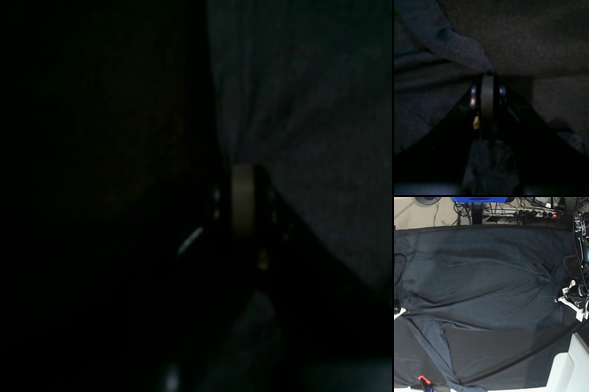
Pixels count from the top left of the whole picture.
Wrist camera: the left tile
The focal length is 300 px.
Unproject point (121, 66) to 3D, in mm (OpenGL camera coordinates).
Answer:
(-25, 45, -107)

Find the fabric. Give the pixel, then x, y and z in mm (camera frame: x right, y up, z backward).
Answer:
(371, 164), at (77, 14, -121)

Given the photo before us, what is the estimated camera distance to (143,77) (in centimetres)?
10.8

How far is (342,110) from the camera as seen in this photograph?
11.6cm

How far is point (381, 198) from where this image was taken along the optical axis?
0.123m

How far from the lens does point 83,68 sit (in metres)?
0.106

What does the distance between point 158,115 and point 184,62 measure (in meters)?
0.021

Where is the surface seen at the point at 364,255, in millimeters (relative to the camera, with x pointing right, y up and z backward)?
(77, -27, -126)

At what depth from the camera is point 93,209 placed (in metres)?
0.112

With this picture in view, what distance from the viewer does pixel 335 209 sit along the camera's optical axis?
12.2 cm

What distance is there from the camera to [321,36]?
112 millimetres

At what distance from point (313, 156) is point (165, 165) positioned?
0.060m

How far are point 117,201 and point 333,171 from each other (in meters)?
0.087

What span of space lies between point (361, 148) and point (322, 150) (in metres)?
0.018

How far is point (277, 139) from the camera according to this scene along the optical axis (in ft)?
0.378
